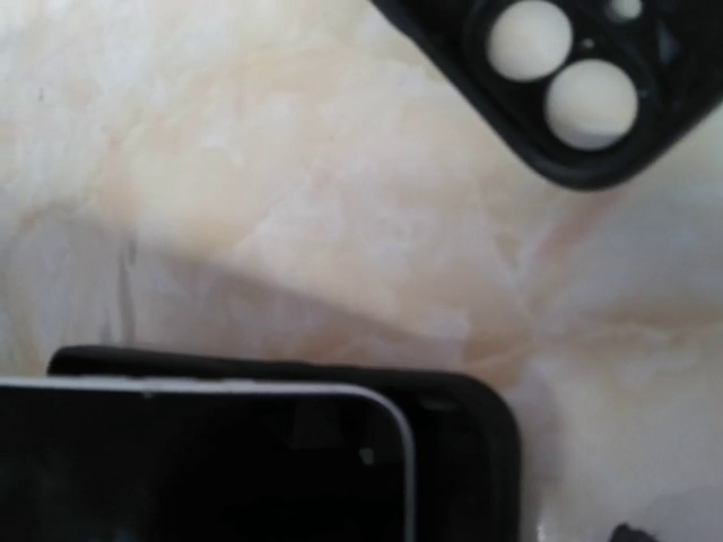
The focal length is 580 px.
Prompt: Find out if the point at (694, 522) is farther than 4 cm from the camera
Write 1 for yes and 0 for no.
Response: 1

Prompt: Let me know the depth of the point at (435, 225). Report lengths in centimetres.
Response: 11.5 cm.

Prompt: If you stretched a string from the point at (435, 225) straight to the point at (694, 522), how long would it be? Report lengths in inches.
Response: 2.9 in.

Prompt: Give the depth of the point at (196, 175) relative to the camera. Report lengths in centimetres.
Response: 15.2 cm.

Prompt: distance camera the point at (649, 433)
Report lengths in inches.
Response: 3.7 in.

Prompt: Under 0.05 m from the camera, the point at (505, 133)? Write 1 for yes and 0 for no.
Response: 0

